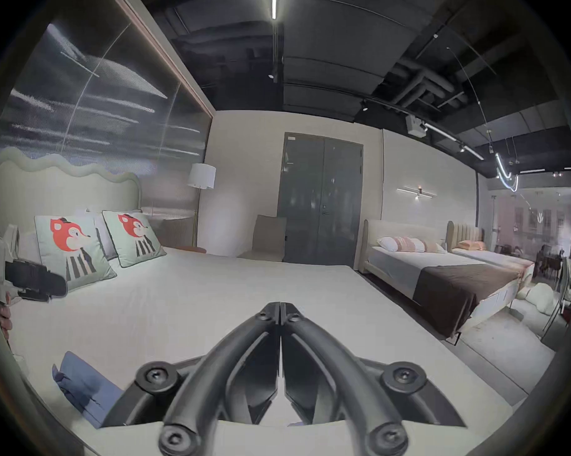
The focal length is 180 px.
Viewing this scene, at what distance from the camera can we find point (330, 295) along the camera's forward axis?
80.9 centimetres

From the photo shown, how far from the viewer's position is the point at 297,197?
9.480ft

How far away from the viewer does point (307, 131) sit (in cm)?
280.6

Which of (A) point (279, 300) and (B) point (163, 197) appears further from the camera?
(B) point (163, 197)

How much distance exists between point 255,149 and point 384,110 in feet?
9.334

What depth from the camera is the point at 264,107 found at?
2.747 m

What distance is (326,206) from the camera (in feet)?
9.581

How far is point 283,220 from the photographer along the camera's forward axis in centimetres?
207.2

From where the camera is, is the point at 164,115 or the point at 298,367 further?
the point at 164,115

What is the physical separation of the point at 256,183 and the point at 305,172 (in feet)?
2.774

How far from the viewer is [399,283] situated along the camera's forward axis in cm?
176.5

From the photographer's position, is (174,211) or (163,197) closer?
(163,197)

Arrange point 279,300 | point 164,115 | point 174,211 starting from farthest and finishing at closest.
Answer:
point 174,211 → point 164,115 → point 279,300

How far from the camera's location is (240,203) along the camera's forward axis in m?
2.834

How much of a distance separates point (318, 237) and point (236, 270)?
6.853ft

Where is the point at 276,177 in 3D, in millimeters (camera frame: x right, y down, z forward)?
(-154, -831, 2849)

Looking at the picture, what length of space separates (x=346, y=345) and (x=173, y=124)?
8.732ft

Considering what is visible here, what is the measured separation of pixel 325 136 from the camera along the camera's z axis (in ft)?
9.264

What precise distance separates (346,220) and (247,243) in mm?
1730

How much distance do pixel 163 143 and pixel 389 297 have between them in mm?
3319

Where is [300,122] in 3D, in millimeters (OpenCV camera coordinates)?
(267, -1886, 2787)

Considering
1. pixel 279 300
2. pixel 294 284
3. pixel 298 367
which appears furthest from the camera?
pixel 294 284

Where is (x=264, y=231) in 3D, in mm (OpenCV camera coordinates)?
(-249, 45, 2044)
